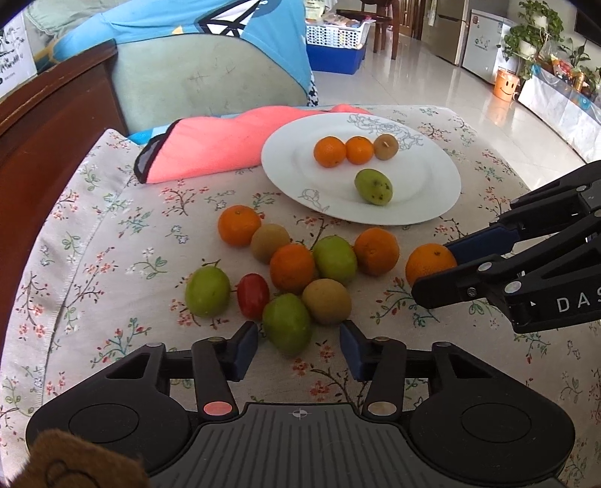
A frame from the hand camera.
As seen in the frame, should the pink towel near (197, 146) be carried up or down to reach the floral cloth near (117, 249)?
Down
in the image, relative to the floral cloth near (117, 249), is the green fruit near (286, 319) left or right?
Right
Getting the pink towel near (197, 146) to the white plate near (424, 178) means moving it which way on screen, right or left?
Right
